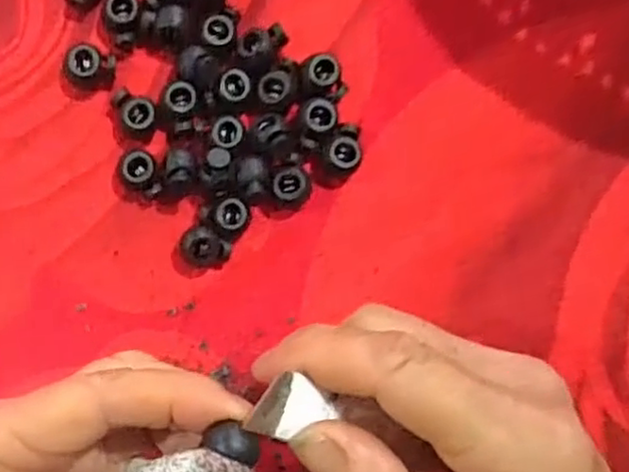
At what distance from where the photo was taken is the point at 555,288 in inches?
11.61

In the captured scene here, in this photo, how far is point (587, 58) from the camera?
1.000ft

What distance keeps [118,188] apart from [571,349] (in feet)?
0.613

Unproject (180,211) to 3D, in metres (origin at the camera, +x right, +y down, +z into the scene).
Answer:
(-0.053, -0.010, 0.264)

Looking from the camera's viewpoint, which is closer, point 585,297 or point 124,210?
point 124,210

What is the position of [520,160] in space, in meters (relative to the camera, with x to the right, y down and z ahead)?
(0.075, -0.026, 0.298)

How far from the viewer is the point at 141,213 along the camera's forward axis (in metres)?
0.260

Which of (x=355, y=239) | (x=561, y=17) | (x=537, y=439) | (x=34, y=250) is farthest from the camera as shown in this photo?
(x=561, y=17)

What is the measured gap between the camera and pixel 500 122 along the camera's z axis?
29.9cm

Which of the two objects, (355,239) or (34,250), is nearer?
(34,250)

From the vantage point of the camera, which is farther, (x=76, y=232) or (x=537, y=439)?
(x=76, y=232)

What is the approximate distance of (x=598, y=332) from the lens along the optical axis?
29.6 centimetres

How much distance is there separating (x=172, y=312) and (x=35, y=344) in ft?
0.179

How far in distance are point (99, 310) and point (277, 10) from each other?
13.3cm

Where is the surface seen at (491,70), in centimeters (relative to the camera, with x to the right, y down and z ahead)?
(6.4, -6.1, 30.1)

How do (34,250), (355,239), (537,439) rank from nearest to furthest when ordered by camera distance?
(537,439), (34,250), (355,239)

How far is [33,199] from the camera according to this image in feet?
0.811

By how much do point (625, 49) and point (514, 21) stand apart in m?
0.043

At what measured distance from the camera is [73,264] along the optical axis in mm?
250

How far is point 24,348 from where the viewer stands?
24.1cm

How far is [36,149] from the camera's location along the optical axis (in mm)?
249

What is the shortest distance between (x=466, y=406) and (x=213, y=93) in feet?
0.490

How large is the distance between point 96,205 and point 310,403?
4.79 inches
